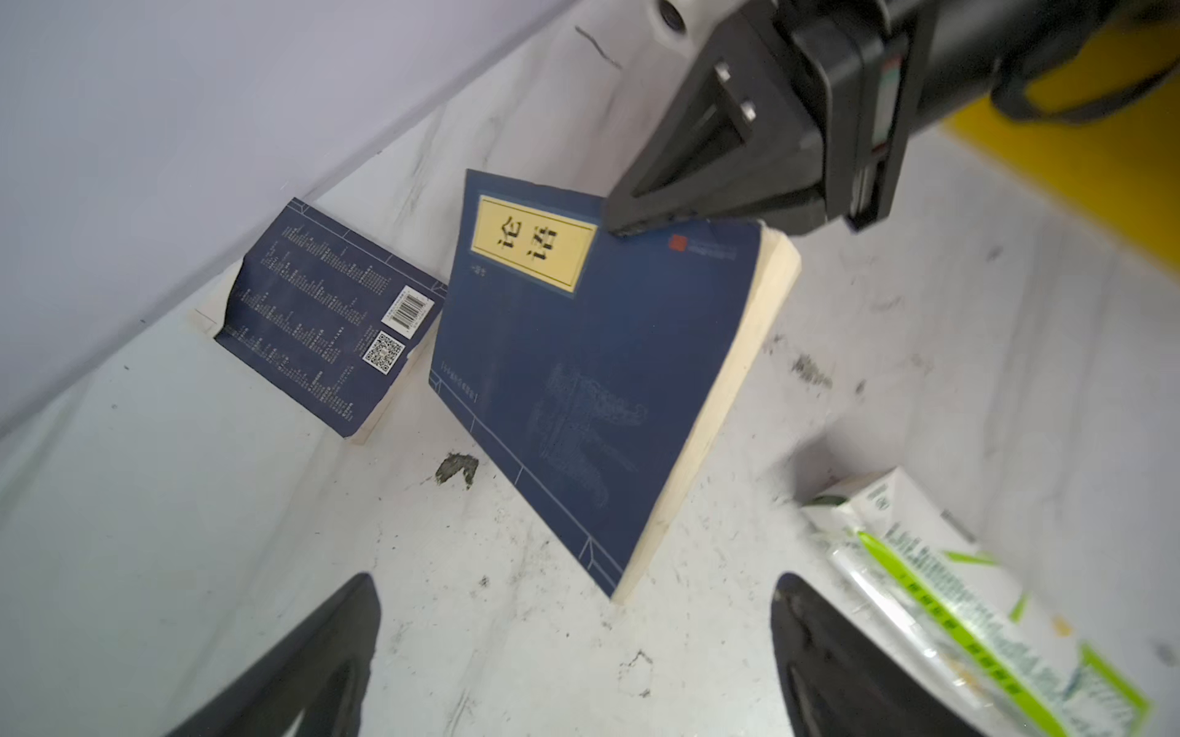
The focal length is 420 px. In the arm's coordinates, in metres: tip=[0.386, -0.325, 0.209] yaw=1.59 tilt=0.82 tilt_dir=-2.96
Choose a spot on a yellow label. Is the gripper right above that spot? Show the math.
Yellow label: at (533, 246)
Spot straight below the gripper: (604, 571)
Error right in the image: about -0.031 m
Error up in the image: about 0.136 m
Image right, in the arm's axes = (cos(yaw), sin(yaw)) = (cos(1.59), sin(1.59)) = (-0.019, 1.000)
Image up, in the arm's axes = (-sin(yaw), cos(yaw)) = (-1.000, -0.019)
Move = error right * image right + error up * image up = -0.031 * (-0.019, 1.000) + 0.136 * (-1.000, -0.019) = (-0.135, -0.034) m
New position = tip + move = (0.386, -0.325) + (-0.135, -0.034) = (0.251, -0.359) m
Distance to move = sqrt((-0.135)^2 + (-0.034)^2) = 0.139 m
Lined up (within 0.02 m)? 0.139 >= 0.02, so no
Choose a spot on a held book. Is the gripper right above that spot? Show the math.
Held book: at (593, 383)
Spot straight below the gripper: (604, 571)
Error right in the image: about -0.002 m
Error up in the image: about 0.065 m
Image right, in the arm's axes = (cos(yaw), sin(yaw)) = (cos(1.59), sin(1.59)) = (-0.019, 1.000)
Image up, in the arm's axes = (-sin(yaw), cos(yaw)) = (-1.000, -0.019)
Move = error right * image right + error up * image up = -0.002 * (-0.019, 1.000) + 0.065 * (-1.000, -0.019) = (-0.065, -0.003) m
New position = tip + move = (0.386, -0.325) + (-0.065, -0.003) = (0.321, -0.328) m
Distance to move = sqrt((-0.065)^2 + (-0.003)^2) = 0.065 m
Lined up (within 0.02 m)? 0.065 >= 0.02, so no
